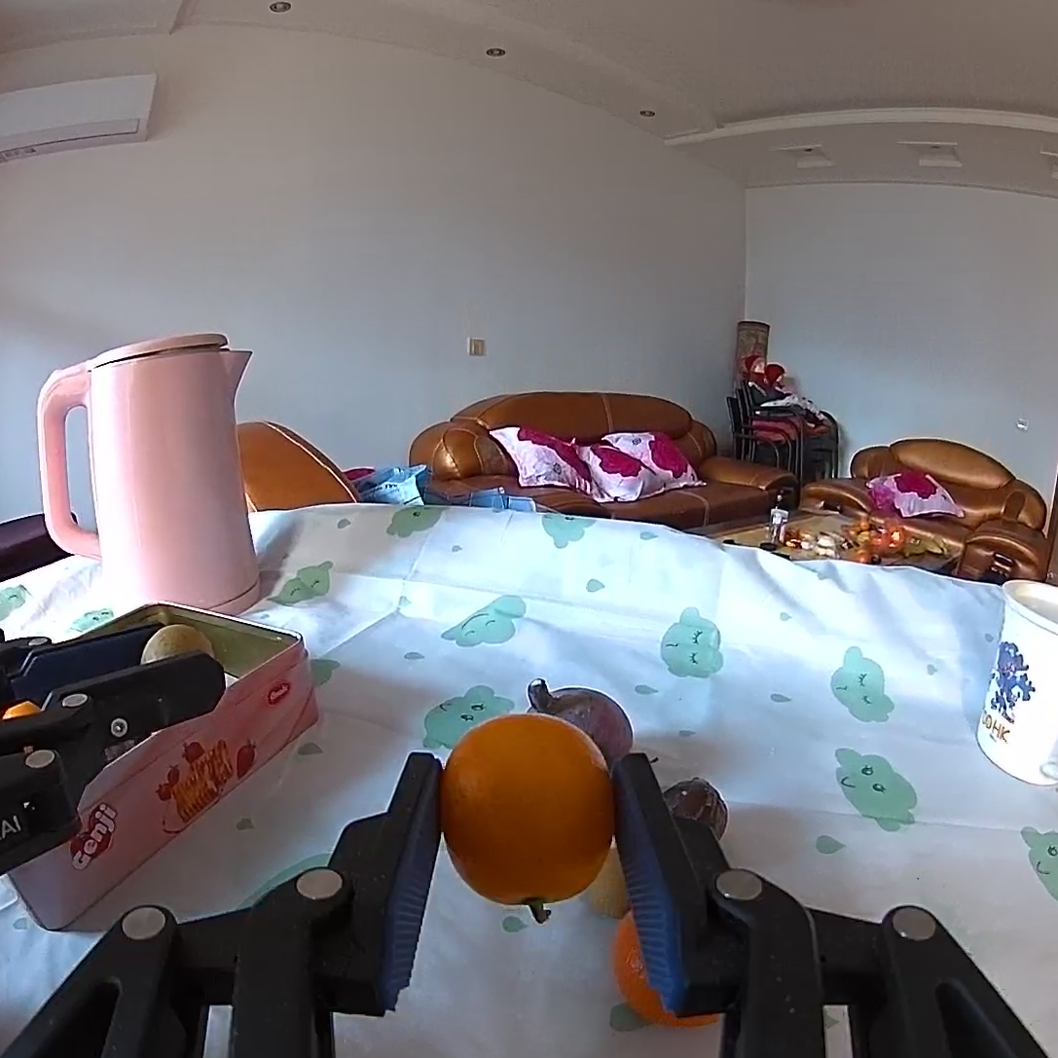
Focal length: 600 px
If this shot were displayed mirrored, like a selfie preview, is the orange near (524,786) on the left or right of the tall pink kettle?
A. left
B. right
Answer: A.
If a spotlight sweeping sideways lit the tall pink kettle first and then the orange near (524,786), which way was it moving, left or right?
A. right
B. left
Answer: A.
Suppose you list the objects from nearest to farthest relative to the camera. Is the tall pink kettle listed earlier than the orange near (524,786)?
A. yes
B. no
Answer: B.
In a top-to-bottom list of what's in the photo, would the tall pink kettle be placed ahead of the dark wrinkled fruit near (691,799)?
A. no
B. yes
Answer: B.
